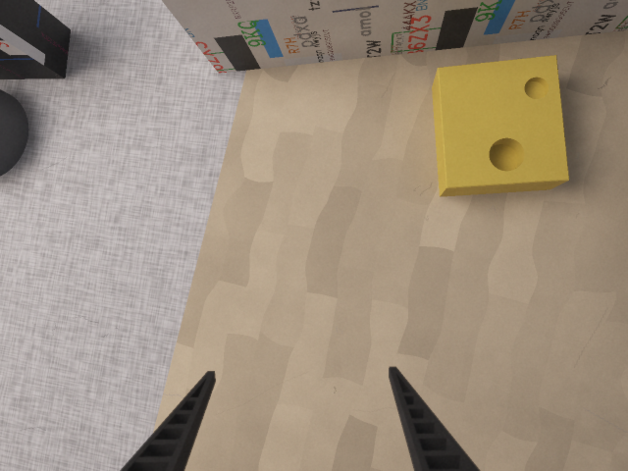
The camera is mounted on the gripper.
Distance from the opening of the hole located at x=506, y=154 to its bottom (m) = 0.011 metres
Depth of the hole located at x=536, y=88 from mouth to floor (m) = 0.005 metres
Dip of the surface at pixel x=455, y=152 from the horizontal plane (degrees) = 0 degrees
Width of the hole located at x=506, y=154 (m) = 0.018 metres
